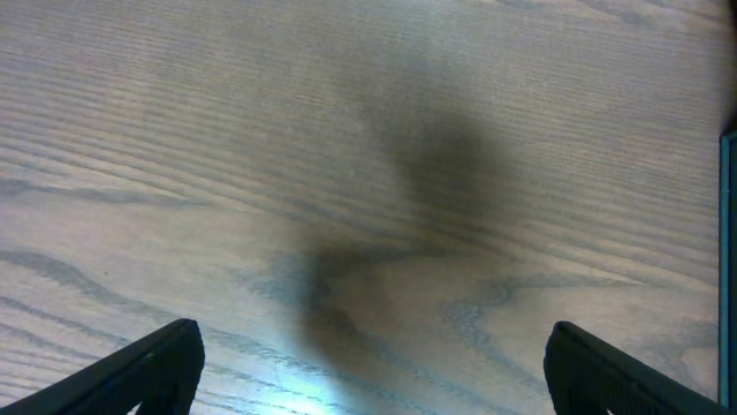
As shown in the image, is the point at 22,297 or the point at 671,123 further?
the point at 671,123

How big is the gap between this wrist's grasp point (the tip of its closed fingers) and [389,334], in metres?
0.11

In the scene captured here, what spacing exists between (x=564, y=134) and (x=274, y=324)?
20.8 cm

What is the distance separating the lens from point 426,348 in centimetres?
20.0

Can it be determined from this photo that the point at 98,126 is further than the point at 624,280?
Yes

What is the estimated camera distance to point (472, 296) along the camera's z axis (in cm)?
20.7

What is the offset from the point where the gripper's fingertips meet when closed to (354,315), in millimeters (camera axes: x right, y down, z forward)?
(-8, 25, 109)

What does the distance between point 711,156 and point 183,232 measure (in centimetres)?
32.3

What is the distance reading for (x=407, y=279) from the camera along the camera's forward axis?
0.688ft

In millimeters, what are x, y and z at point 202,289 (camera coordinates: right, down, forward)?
(-95, 45, 208)

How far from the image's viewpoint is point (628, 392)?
2.57 inches

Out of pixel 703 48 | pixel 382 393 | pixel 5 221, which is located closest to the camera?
pixel 382 393

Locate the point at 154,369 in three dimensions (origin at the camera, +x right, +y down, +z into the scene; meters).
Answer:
(-0.044, 0.033, 0.076)

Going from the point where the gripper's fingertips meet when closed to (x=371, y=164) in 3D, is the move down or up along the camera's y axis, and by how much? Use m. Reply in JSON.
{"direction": "up", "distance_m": 0.061}

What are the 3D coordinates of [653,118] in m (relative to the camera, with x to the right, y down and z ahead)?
(0.180, -0.058, 0.236)

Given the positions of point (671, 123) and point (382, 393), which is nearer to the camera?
point (382, 393)

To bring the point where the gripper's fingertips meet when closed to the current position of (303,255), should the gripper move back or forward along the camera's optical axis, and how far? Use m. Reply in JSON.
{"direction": "forward", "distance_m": 0.118}

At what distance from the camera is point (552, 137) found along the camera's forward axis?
0.763 feet

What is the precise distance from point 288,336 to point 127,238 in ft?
0.36

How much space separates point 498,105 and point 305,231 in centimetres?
14.4

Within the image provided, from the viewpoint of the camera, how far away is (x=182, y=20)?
0.841ft

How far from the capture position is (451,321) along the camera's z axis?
0.668 feet

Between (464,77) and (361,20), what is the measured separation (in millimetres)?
82

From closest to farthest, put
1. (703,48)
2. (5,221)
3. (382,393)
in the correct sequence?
(382,393) < (5,221) < (703,48)

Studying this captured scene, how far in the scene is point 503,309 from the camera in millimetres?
205

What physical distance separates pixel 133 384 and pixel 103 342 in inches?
6.70

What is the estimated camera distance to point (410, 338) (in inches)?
7.93
